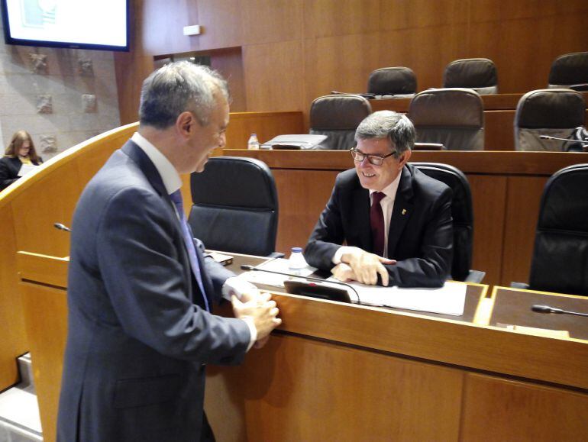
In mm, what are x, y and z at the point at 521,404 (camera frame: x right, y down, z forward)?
(477, 385, 1005)

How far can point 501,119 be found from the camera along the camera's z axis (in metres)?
3.99

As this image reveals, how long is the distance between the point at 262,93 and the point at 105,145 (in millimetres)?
3620

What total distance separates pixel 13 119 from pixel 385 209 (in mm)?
5671

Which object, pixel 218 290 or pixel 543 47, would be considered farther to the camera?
pixel 543 47

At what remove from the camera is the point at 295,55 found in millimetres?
6023

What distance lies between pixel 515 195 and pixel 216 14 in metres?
5.22

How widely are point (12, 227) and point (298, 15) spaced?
4534 millimetres

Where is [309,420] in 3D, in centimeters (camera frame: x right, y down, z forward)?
(4, 52, 125)

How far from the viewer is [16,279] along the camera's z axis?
249 centimetres

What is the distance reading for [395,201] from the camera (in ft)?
5.78

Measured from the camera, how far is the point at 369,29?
559cm

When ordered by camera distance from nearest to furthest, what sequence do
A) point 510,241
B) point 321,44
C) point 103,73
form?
point 510,241 < point 321,44 < point 103,73

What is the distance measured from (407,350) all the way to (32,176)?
2.24 metres

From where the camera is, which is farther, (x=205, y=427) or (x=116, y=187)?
(x=205, y=427)

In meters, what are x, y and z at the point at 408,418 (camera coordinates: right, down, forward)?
(0.27, 0.46, 1.12)

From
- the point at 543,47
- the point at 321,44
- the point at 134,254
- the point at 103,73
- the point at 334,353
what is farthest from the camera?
the point at 103,73

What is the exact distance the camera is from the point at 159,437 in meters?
1.10

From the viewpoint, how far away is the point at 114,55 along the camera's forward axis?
7273mm

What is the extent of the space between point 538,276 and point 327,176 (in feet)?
4.44

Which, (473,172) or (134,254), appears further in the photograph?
(473,172)

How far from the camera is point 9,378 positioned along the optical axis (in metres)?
2.47

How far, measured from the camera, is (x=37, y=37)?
582 cm
